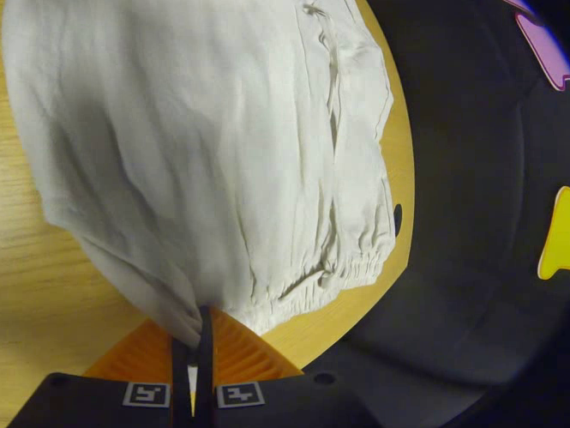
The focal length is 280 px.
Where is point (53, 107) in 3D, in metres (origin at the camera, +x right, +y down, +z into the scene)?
(-0.085, -0.047, 0.069)

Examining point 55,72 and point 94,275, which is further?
point 94,275

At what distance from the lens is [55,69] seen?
2.53 inches

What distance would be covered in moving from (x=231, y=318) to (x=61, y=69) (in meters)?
0.15

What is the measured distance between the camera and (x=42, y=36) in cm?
5.4

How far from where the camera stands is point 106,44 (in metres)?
0.08

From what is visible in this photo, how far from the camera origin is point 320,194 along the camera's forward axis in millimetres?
195

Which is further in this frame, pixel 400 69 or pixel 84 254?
pixel 400 69

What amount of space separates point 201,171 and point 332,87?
14.9 centimetres

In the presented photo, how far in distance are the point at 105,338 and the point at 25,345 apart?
0.04 metres

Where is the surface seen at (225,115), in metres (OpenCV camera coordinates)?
(-0.028, -0.056, 0.128)

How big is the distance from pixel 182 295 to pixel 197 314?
0.54 inches

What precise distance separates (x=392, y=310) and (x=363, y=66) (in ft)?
1.68

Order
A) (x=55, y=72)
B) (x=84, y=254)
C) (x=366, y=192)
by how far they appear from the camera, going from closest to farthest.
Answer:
1. (x=55, y=72)
2. (x=84, y=254)
3. (x=366, y=192)

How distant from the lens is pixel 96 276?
0.10 meters

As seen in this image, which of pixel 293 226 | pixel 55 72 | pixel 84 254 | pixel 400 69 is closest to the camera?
pixel 55 72

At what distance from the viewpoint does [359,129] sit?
25.1 centimetres

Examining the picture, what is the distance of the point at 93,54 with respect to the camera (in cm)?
7.4

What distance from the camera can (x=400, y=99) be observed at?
0.44 meters

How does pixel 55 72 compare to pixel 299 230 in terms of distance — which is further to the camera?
pixel 299 230

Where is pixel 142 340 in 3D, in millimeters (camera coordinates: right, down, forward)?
(-53, 61, 91)

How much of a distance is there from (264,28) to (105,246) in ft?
0.58

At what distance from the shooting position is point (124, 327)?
0.11 m
